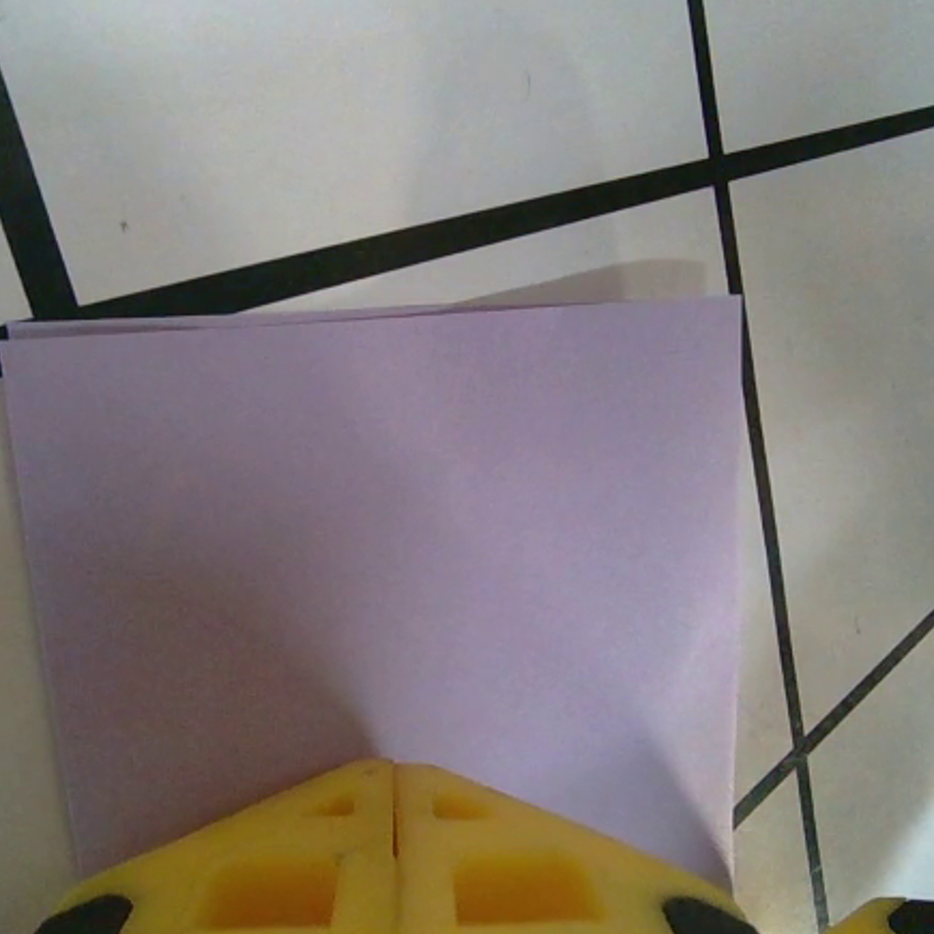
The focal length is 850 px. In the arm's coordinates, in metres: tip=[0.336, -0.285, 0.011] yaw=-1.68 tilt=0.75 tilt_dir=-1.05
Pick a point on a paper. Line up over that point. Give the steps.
Paper: at (421, 537)
Spot straight below the gripper: (376, 803)
Gap right in the picture ≈ 0.005 m
Gap up in the picture ≈ 0.030 m
Picture right, in the arm's axes = (cos(yaw), sin(yaw)) = (cos(-1.68), sin(-1.68)) = (-0.109, -0.994)
Picture up, in the arm's axes = (-sin(yaw), cos(yaw)) = (0.994, -0.109)
Move = gap right × picture right + gap up × picture up = 0.005 × (-0.109, -0.994) + 0.030 × (0.994, -0.109) = (0.029, -0.008) m
Target = tip + move = (0.336, -0.285) + (0.029, -0.008) = (0.365, -0.293) m
Length of the move = √(0.029² + (-0.008)²) = 0.030 m
Lined up before moving (within 0.02 m)? 0.030 ≥ 0.02, so no
